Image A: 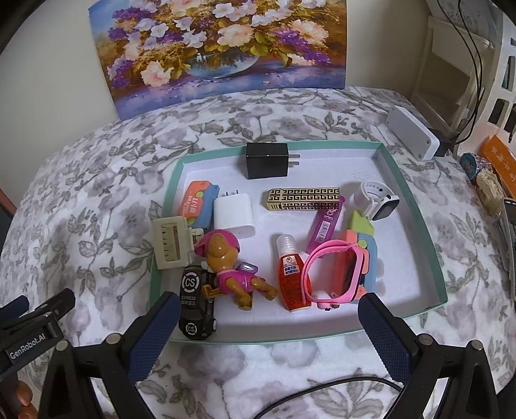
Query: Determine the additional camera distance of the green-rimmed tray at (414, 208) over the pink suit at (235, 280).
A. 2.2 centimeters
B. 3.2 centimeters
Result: B
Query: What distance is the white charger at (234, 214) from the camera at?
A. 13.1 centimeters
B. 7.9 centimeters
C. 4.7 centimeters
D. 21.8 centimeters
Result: D
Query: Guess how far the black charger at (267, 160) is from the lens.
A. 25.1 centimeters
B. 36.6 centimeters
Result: A
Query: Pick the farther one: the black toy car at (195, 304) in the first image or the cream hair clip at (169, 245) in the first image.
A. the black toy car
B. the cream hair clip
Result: B
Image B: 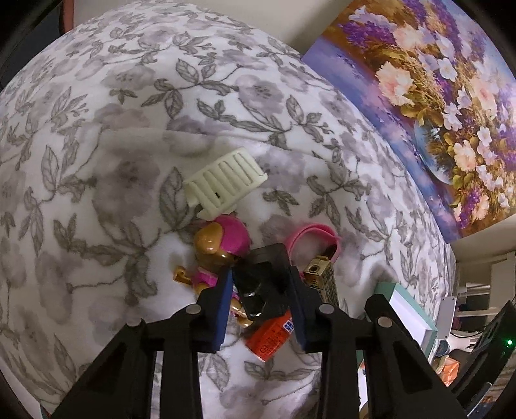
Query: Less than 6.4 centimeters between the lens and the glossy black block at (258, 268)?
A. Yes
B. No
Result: B
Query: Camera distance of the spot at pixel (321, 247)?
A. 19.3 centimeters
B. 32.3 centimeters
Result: A
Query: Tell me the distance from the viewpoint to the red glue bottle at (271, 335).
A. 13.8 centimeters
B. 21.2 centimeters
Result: A
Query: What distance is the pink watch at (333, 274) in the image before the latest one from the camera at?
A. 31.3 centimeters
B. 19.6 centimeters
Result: B
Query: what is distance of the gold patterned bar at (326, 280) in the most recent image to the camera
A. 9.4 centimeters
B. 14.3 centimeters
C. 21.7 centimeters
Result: B
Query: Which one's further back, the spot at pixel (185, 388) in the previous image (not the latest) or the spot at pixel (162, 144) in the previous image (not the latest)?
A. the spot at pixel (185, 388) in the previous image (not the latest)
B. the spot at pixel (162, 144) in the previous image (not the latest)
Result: B
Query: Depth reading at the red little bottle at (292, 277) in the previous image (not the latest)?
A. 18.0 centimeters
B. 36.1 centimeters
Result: A
